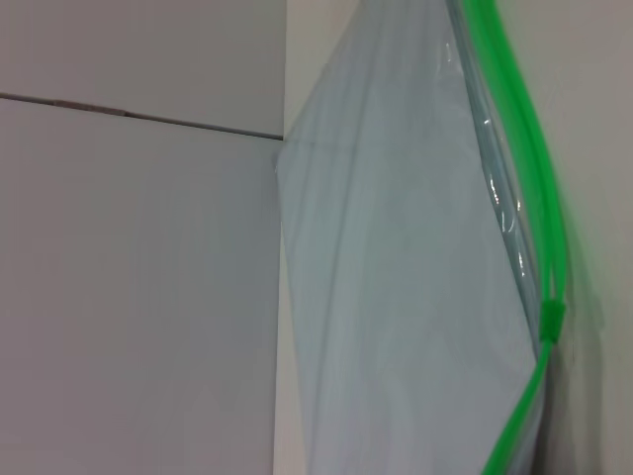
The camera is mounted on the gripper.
Which is closer to where the photo was taken from, the bag at (396, 277) or the small slider at (551, 320)?
the small slider
How far back from the lens is point (267, 445), in m?
~0.440m
distance camera the zipper at (524, 148)
In m, please.
~0.238m
I need to know: is point (556, 336) nearer the camera than point (353, 146) is?
yes
